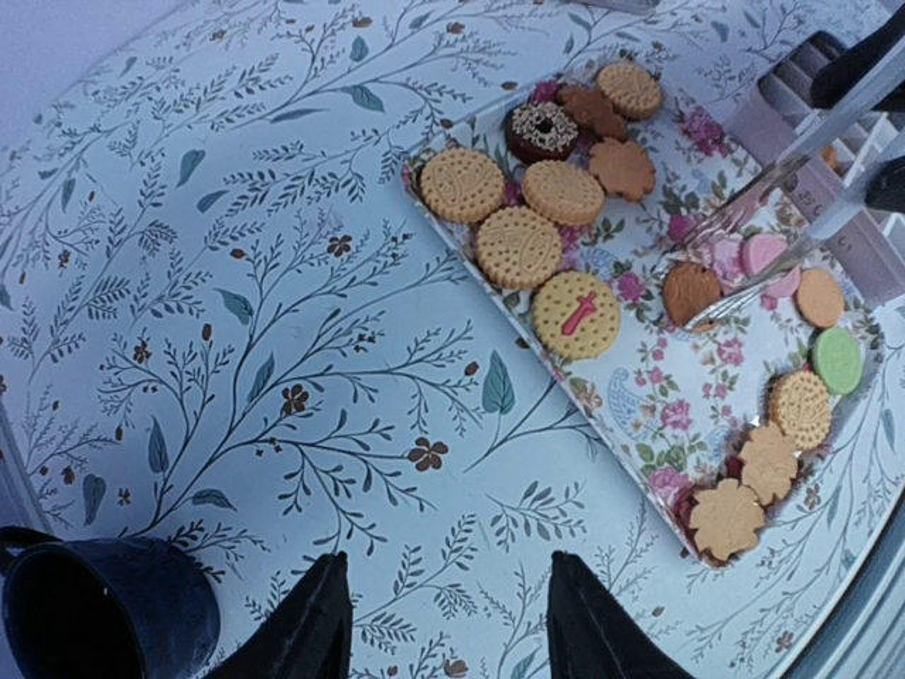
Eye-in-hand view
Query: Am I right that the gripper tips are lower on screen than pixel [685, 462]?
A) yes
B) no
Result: A
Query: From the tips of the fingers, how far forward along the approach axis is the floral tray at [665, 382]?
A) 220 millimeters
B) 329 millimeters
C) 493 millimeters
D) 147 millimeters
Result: D
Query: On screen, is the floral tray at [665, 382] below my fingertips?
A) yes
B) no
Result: B
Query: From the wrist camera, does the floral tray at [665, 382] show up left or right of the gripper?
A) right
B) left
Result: A
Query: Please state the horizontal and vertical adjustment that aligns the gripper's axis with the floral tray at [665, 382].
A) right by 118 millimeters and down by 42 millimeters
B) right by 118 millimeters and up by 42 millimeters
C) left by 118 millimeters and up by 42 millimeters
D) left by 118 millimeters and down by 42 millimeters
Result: A
